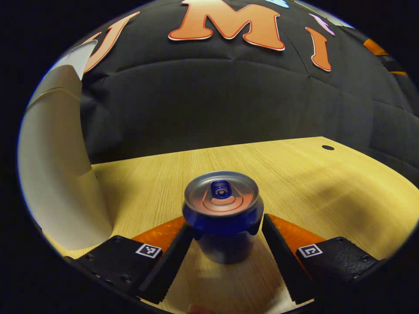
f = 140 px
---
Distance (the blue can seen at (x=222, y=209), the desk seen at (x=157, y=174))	31.2 cm
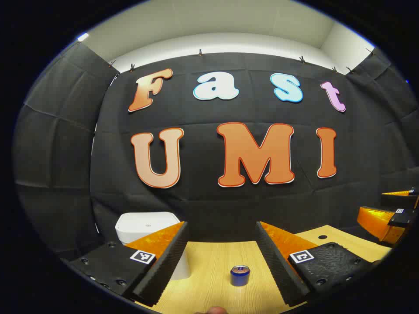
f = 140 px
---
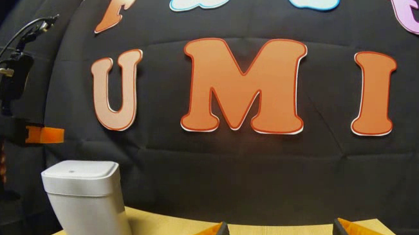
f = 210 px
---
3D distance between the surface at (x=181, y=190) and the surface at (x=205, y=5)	73.9 cm
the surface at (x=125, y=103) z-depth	67.2 cm
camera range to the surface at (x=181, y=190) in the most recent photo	67.9 cm
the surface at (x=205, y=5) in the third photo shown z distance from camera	64.1 cm
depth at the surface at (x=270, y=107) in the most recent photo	58.6 cm
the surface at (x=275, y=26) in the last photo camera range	58.0 cm
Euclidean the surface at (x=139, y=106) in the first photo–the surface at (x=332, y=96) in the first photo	80.0 cm
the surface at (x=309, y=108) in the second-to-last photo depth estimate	61.0 cm
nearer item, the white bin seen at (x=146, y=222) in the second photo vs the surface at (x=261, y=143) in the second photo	the white bin seen at (x=146, y=222) in the second photo
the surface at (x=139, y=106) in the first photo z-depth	34.6 cm
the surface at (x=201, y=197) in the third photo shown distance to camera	66.5 cm
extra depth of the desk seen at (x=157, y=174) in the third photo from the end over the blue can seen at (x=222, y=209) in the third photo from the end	27.2 cm
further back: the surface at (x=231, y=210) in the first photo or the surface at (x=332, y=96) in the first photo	the surface at (x=332, y=96) in the first photo
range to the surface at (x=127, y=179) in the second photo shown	70.2 cm
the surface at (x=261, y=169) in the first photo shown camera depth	33.5 cm
